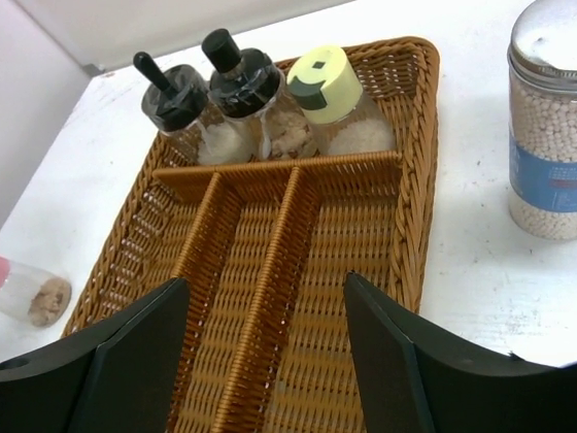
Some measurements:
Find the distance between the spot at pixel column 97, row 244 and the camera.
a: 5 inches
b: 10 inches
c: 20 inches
c
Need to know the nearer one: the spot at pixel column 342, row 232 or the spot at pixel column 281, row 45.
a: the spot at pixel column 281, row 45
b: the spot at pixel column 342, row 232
b
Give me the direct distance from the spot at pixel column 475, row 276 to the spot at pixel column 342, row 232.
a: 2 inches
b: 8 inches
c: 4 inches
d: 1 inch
c
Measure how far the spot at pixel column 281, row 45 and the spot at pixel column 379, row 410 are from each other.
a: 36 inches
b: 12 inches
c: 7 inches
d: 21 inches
d
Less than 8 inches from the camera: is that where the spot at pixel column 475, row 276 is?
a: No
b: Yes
a
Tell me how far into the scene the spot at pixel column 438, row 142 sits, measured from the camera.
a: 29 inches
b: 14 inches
b
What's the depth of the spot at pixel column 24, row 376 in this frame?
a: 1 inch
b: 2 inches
b
